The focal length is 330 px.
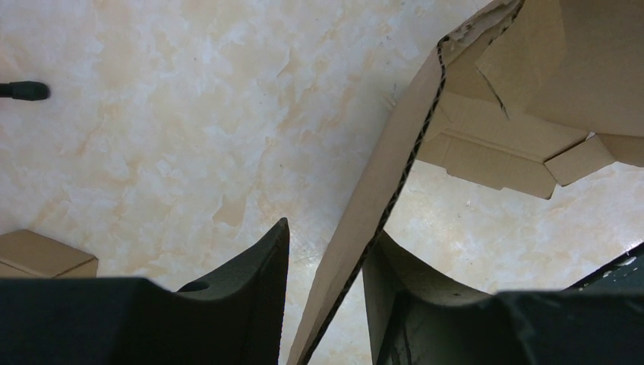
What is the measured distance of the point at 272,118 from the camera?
29.6 cm

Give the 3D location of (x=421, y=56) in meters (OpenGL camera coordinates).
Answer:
(0.077, 0.103, -0.268)

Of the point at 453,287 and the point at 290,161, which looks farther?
the point at 290,161

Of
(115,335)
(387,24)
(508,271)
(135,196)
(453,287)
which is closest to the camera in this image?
(115,335)

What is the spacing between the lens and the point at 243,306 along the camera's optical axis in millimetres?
65

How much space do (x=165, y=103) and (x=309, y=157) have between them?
14.7 cm

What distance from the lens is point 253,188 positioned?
31.1 cm

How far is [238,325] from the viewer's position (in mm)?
62

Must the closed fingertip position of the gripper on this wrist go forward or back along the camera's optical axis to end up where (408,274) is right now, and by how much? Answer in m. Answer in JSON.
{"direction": "back", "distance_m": 0.064}

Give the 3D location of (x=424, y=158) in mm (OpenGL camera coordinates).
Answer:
(83, 21, -281)

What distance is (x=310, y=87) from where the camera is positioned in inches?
11.26

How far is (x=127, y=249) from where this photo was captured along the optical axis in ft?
1.130

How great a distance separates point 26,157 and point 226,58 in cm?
24.7

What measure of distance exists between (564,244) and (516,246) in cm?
3.9

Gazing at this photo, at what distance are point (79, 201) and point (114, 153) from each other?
71 mm

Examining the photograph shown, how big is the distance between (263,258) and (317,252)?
8.72 inches

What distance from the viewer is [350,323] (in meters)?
0.321

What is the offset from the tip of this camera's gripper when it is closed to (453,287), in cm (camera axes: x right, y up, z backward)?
(2.9, -0.5, 7.3)

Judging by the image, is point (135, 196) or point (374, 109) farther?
point (135, 196)

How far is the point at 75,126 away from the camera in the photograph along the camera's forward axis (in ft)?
1.074

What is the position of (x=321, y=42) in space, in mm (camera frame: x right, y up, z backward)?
(-5, 119, -278)

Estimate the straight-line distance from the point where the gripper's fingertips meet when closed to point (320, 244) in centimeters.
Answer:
16.6

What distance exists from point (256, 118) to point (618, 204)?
0.314 metres

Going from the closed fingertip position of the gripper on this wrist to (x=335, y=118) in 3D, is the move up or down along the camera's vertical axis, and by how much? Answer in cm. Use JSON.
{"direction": "up", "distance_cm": 7.5}

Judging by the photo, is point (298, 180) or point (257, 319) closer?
point (257, 319)

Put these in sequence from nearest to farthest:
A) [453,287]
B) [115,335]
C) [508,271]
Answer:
1. [115,335]
2. [453,287]
3. [508,271]

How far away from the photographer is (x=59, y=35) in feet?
1.025
